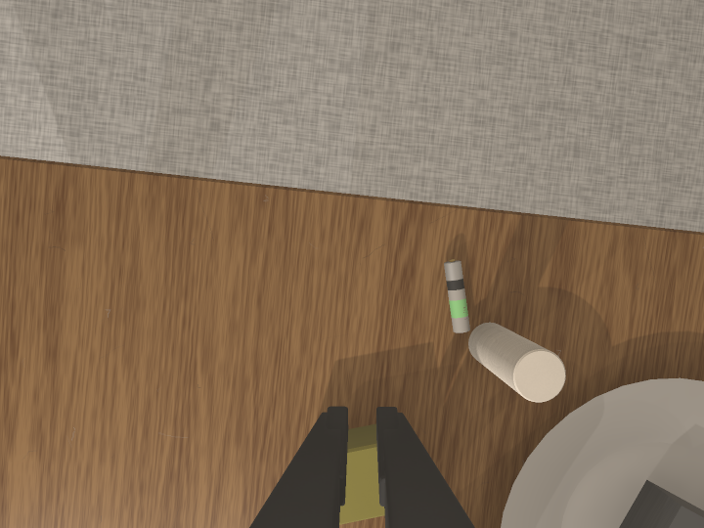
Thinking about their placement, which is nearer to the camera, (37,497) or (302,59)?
(37,497)

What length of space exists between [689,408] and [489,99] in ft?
2.888

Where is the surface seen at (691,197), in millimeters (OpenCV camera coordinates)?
(732, -144, 1142)

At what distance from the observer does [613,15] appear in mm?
1106

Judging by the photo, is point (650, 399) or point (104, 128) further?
point (104, 128)

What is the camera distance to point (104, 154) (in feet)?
3.458

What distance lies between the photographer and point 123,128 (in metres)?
1.054

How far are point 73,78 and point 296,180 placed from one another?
1.564 ft

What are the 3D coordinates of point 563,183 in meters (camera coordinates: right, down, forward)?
(0.448, -0.171, 1.121)

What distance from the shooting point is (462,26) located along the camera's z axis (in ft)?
3.564

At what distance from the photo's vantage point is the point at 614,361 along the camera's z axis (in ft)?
1.130

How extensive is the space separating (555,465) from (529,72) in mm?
961

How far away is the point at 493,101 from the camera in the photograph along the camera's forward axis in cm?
110.0

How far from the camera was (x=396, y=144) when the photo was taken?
1092 mm

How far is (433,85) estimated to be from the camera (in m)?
1.090

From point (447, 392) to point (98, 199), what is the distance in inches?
9.64

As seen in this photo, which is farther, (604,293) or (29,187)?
(604,293)
